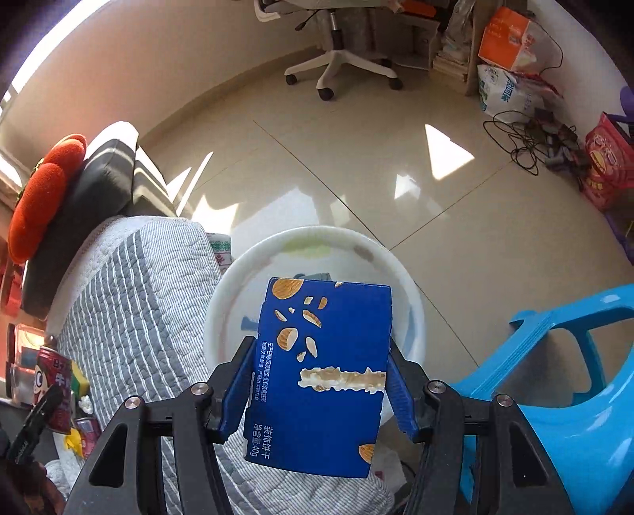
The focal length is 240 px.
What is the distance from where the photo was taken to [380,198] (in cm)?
58.9

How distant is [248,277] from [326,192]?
46.6cm

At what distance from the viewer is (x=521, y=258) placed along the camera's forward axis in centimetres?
45.9

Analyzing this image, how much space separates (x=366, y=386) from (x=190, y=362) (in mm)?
223

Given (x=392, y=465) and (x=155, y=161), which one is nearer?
(x=392, y=465)

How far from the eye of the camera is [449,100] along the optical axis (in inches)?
28.33

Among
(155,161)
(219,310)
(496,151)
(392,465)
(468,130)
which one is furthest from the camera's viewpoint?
(155,161)

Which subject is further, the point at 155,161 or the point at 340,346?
the point at 155,161

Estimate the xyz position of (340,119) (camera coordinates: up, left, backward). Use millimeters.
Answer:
(579, -82, -747)

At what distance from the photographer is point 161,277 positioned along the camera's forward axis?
0.284 metres

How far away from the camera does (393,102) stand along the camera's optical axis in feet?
2.450

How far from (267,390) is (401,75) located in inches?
53.21

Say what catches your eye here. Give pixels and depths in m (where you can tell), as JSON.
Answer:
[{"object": "blue biscuit box", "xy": [322, 376], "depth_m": 0.094}, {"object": "blue plastic stool", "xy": [572, 437]}, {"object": "open white trash bin", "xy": [237, 278], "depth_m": 0.221}]

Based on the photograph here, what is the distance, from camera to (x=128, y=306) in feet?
0.926

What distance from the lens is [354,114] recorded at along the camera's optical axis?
29.38 inches

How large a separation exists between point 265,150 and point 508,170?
0.829 m

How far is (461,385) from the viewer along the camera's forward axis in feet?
1.047

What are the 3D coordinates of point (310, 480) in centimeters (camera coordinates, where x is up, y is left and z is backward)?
(-20.3, 0.8, -18.4)
